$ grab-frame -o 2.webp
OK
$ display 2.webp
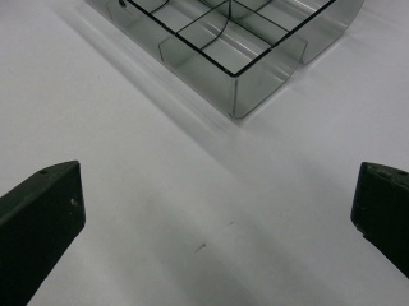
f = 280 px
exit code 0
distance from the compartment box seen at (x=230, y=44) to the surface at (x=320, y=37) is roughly 5.8 cm
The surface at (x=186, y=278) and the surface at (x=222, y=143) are 7.4 cm apart.
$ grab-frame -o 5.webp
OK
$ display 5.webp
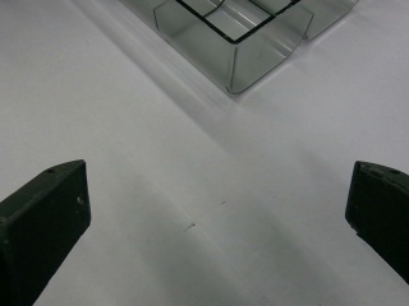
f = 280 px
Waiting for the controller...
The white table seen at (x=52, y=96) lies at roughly 16.0 cm from the camera.
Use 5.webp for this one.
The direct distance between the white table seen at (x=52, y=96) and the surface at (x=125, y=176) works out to 7.1 cm.
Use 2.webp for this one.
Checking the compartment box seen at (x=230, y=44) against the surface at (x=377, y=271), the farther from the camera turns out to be the compartment box seen at (x=230, y=44).
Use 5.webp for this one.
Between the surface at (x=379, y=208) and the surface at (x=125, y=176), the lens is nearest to the surface at (x=379, y=208).
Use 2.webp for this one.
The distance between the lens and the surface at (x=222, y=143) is 16.1 cm.
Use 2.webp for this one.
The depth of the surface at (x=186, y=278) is 12.9 cm.
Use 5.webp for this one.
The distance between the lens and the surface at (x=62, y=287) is 11.7 cm.
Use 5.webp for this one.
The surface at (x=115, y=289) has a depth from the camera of 11.7 cm.
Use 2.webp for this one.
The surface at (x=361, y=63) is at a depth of 18.4 cm.
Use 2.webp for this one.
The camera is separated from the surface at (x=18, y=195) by 6.4 cm.
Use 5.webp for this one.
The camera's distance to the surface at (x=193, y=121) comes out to 15.1 cm.
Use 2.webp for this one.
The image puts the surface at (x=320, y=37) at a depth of 17.0 cm.
